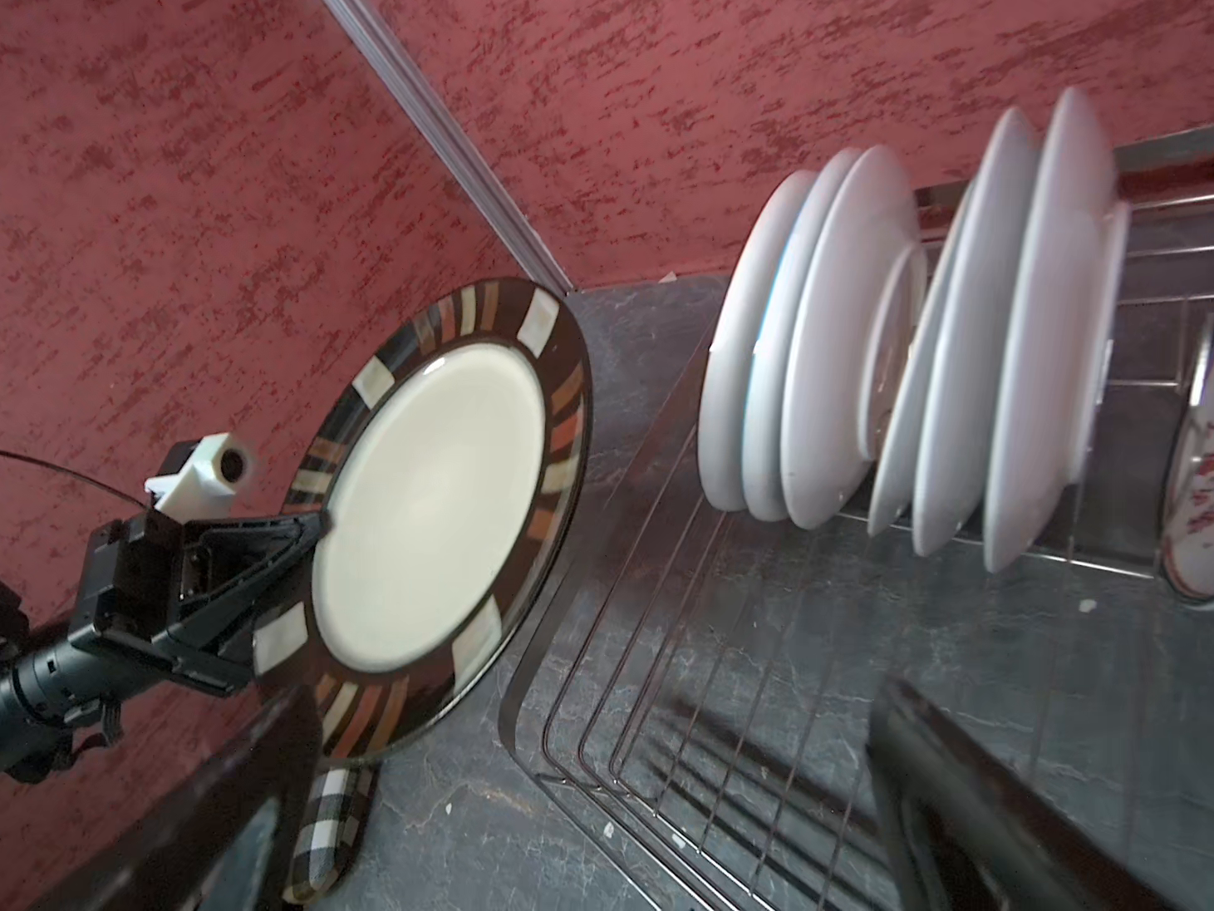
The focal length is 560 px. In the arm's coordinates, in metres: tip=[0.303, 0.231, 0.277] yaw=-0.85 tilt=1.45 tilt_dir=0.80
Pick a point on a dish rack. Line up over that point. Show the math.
Dish rack: at (1201, 732)
Spot straight below the gripper: below the picture
Error right in the picture ≈ 0.133 m
Error up in the picture ≈ 0.063 m
Picture right, in the arm's axes = (cos(yaw), sin(yaw)) = (cos(-0.85), sin(-0.85)) = (0.660, -0.751)
Picture up, in the arm's axes = (-sin(yaw), cos(yaw)) = (0.751, 0.660)
Move = error right * picture right + error up * picture up = 0.133 * (0.660, -0.751) + 0.063 * (0.751, 0.660) = (0.135, -0.058) m
New position = tip + move = (0.303, 0.231) + (0.135, -0.058) = (0.438, 0.173) m
Distance to move = sqrt(0.135^2 + (-0.058)^2) = 0.147 m
Lined up before moving (within 0.02 m)? 0.147 >= 0.02, so no
